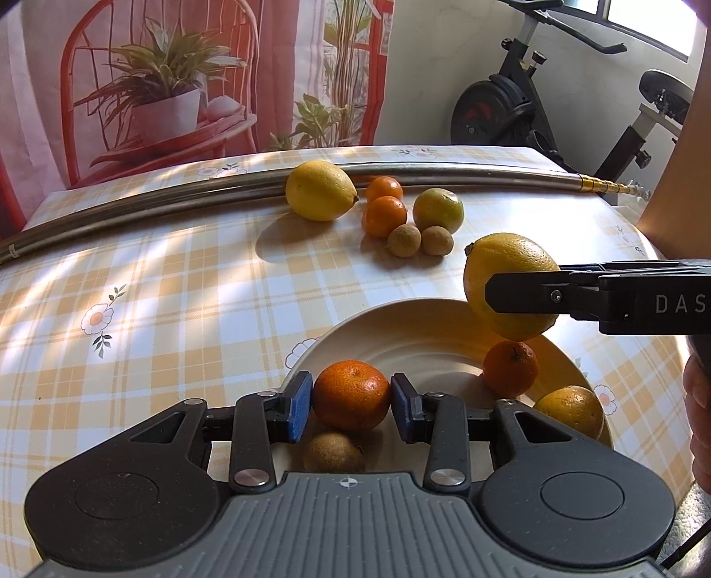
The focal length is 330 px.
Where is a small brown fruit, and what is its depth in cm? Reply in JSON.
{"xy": [438, 241], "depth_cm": 26.9}
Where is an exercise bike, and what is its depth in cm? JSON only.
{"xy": [500, 111], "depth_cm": 103.3}
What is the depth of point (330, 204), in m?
0.276
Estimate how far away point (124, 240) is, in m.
0.269
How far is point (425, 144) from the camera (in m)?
1.469
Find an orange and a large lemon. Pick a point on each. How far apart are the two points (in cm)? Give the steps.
Orange: at (351, 394), depth ~ 13.4 cm
Large lemon: at (319, 191), depth ~ 27.0 cm
Gap in the image plane ~ 13.3 cm
Depth gap = 27.0 - 13.4 = 13.6 cm
Straight-line distance = sqrt(gap in the image plane**2 + depth gap**2) = sqrt(13.3**2 + 13.6**2) = 19.0 cm
